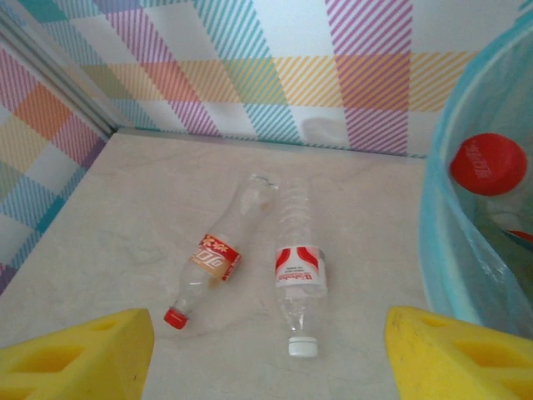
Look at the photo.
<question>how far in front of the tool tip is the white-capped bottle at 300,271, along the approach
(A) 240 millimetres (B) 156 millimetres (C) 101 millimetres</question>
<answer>A</answer>
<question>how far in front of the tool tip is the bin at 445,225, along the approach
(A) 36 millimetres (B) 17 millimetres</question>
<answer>A</answer>
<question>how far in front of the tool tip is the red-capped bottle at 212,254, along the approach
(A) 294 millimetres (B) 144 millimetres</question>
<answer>A</answer>
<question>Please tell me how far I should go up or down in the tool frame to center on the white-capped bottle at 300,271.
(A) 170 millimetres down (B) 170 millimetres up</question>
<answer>A</answer>
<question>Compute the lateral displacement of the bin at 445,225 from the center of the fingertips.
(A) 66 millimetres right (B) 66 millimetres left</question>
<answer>A</answer>
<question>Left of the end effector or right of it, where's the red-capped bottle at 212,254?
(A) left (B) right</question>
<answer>A</answer>
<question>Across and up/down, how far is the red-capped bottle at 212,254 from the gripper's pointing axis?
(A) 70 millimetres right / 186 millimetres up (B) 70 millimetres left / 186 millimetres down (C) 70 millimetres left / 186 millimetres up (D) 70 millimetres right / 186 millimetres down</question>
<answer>B</answer>
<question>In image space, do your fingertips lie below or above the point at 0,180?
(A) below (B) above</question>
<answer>A</answer>
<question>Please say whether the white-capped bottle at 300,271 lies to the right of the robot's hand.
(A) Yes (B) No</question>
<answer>A</answer>
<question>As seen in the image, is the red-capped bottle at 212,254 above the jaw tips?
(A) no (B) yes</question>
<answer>B</answer>
